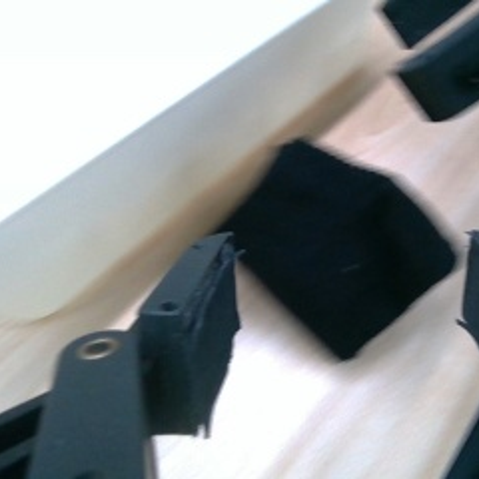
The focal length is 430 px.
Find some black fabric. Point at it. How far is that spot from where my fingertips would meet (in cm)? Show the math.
Where the fingertips would meet: at (346, 264), depth ≈ 11.2 cm
Black fabric: at (346, 248), depth ≈ 20.8 cm
Forward = object depth - fingertip depth = 20.8 - 11.2 = 9.6 cm
Right of the fingertips ≈ 0.9 cm
Down from the fingertips ≈ -0.2 cm
Distance = √(forward² + right² + down²) = √(9.6² + 0.9² + (-0.2)²) = 9.6 cm
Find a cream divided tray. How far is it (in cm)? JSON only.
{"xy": [78, 110], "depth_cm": 27.6}
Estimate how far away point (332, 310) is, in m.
0.203
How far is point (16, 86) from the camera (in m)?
0.285
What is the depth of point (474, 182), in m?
0.264
